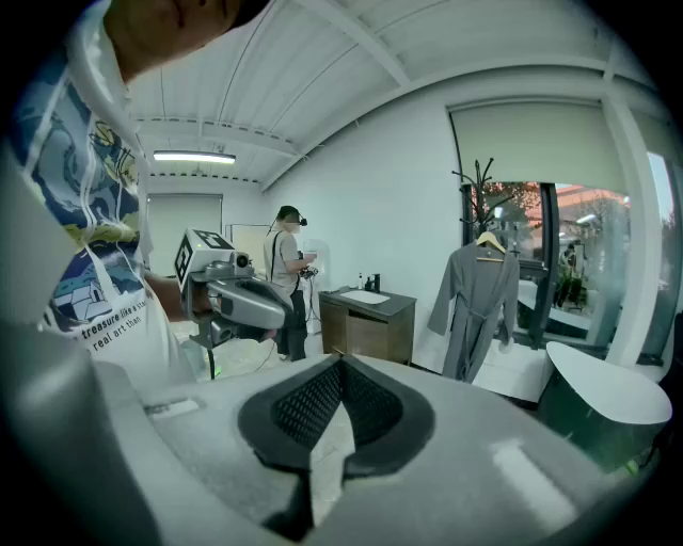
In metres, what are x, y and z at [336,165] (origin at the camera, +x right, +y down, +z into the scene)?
(-0.074, -1.224, 1.657)

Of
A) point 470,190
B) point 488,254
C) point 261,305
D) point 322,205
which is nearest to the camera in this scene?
point 261,305

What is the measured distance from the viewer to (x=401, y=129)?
1.097m

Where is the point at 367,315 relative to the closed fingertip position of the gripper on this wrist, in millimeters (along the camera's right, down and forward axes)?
(176, 244, 974)

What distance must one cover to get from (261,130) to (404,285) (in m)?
2.411

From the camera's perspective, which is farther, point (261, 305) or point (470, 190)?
point (470, 190)

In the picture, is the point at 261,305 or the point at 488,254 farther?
the point at 488,254

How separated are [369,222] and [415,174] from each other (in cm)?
58.0

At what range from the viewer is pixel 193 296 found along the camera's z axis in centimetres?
15.6

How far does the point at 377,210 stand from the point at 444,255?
2.299 ft

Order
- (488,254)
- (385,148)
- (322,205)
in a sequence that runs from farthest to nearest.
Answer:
(322,205), (385,148), (488,254)

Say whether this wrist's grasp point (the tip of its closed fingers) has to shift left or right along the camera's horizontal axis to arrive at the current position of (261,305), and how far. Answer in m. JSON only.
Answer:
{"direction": "left", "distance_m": 0.075}

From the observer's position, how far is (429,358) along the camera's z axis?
123.1 cm

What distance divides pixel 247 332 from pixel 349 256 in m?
1.544

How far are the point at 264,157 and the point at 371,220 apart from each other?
82.59 inches

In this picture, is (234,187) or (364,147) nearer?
(364,147)

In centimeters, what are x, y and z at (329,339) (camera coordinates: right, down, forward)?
(-12.5, 60.9, 138.2)

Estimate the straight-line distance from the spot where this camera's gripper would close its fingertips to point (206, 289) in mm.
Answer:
172

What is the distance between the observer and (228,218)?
270.9 centimetres

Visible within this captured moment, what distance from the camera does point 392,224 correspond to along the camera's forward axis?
52.23 inches

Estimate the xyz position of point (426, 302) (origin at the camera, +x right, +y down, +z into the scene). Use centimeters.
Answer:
(67.3, 24.5, 120.7)

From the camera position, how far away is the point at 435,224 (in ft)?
3.553

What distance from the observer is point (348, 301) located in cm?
117.2

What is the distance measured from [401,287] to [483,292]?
2.207 ft

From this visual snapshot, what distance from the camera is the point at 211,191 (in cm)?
237.4

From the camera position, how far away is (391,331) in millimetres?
980

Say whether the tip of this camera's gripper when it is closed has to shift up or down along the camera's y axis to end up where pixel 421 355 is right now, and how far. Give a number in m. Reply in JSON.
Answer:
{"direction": "down", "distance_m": 0.706}
